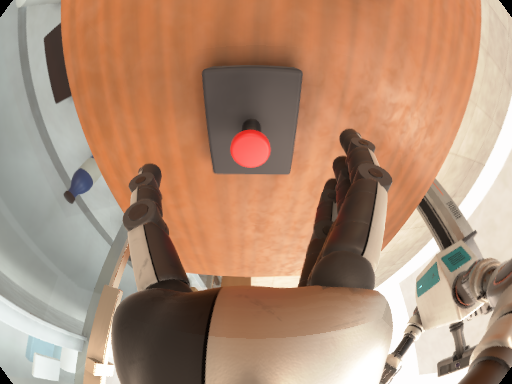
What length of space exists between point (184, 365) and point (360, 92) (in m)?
0.347

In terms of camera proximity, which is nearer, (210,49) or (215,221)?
(210,49)

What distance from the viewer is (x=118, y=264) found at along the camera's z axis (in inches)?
18.97

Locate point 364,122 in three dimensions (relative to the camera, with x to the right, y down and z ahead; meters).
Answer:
(0.194, -0.124, 0.279)

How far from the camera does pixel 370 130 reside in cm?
28.8

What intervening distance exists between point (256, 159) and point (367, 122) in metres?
0.231

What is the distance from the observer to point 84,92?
216mm

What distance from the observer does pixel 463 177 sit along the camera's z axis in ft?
4.258

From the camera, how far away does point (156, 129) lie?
0.952 feet

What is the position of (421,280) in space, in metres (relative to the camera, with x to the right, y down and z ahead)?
(0.718, 0.384, 0.517)

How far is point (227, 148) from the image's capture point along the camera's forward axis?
0.272m

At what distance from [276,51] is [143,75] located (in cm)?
21.1

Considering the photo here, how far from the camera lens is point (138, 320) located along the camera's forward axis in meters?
0.031

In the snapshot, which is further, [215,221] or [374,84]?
[215,221]

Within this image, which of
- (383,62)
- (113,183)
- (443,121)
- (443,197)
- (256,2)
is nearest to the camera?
(256,2)

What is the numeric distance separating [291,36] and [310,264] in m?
0.277

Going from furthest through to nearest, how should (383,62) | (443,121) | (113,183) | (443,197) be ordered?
(443,197), (113,183), (443,121), (383,62)

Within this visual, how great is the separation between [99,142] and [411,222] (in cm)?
287.3

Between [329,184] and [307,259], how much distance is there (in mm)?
70

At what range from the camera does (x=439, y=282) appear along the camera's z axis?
36.5 cm

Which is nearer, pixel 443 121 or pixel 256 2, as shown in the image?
pixel 256 2

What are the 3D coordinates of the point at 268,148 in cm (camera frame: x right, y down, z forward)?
(1.3, -4.6, 19.5)

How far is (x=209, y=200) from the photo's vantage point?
40.9 centimetres
